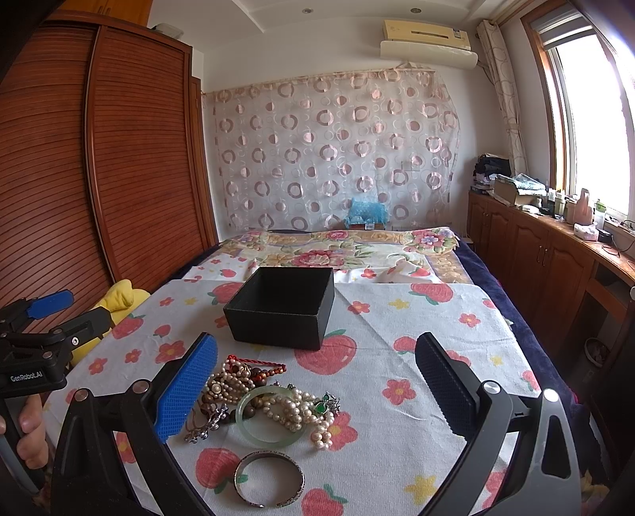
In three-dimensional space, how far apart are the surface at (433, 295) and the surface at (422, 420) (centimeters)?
It comes to 23.9 centimeters.
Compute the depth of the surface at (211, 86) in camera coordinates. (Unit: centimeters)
Approximately 179.9 centimeters.
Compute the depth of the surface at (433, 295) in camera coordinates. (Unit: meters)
About 0.384 meters from the camera.
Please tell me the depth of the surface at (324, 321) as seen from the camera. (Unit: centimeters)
31.8 centimeters, roughly.
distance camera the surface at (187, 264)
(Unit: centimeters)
The surface at (187, 264) sits about 119.2 centimeters away.
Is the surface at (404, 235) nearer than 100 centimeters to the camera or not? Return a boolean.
False
